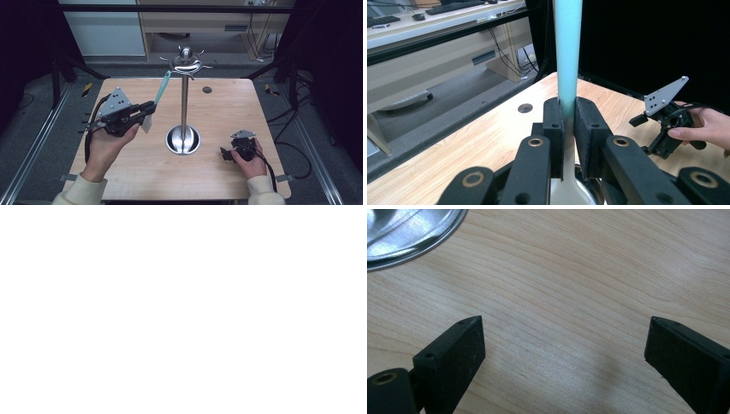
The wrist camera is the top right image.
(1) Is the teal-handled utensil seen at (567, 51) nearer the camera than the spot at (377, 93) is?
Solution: yes
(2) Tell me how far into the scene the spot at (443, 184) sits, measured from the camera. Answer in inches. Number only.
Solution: 16.1
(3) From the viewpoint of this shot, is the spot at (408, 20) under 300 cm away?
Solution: yes
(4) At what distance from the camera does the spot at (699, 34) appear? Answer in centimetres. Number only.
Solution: 77.4
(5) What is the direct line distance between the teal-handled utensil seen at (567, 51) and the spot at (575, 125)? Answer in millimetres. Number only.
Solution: 40
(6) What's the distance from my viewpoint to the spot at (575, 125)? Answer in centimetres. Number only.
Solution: 10.2
